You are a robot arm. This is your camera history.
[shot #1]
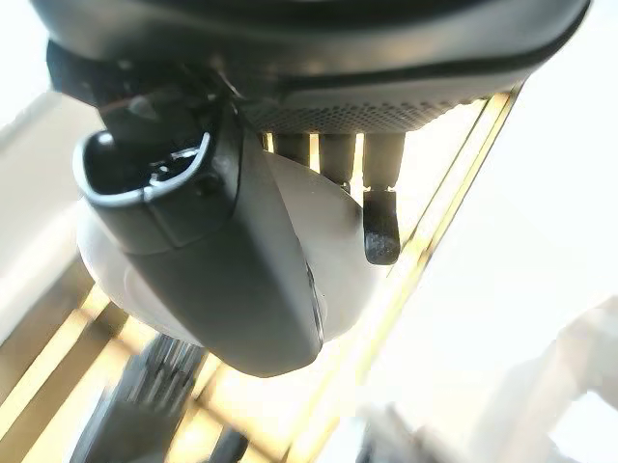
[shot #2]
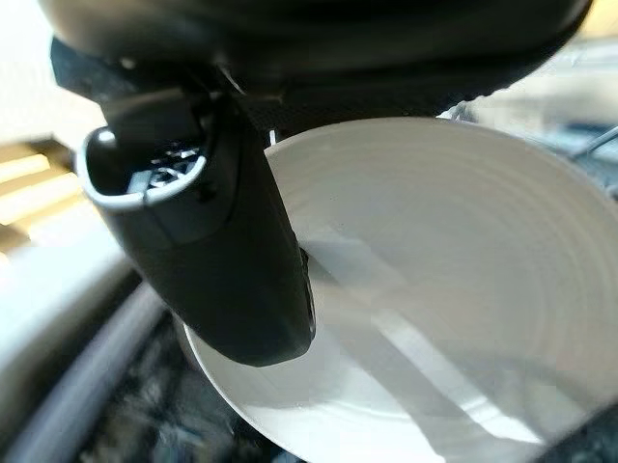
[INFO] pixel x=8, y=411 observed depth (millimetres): 149
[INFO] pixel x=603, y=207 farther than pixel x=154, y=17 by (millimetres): 44
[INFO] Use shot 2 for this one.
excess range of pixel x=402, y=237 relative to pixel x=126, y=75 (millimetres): 73
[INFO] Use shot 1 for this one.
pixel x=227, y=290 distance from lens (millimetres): 67
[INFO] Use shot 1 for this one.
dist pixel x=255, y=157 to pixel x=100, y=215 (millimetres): 31
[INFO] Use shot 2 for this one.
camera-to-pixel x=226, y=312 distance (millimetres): 68
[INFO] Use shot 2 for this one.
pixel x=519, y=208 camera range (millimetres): 104
